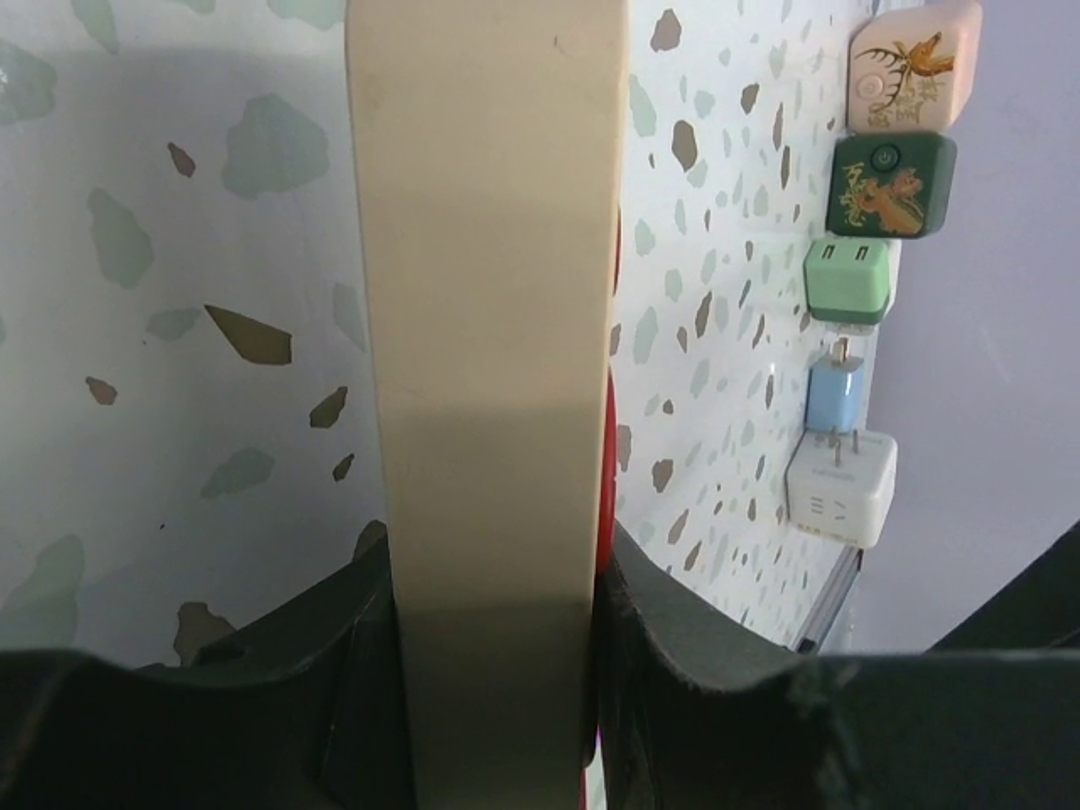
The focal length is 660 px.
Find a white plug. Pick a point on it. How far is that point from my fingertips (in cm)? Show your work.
Where the fingertips would meet: pixel (514, 519), depth ≈ 14.8 cm
White plug: pixel (841, 476), depth ≈ 41.1 cm
Forward = object depth - fingertip depth = 41.1 - 14.8 = 26.3 cm
Right of the fingertips ≈ 19.0 cm
Down from the fingertips ≈ 1.7 cm
Distance = √(forward² + right² + down²) = √(26.3² + 19.0² + 1.7²) = 32.5 cm
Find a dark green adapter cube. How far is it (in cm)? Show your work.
Location: (890, 189)
Opposite edges: (889, 236), (894, 133)
Apparent size = √((894 - 889)² + (236 - 133)²) = 103 px
Physical size ≈ 5.6 cm
Depth = focal length · physical size / apparent size = 660 · 5.6 / 103 = 35.9 cm
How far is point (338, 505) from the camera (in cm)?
14.2
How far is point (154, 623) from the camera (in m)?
0.114
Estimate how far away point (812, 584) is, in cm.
57.4
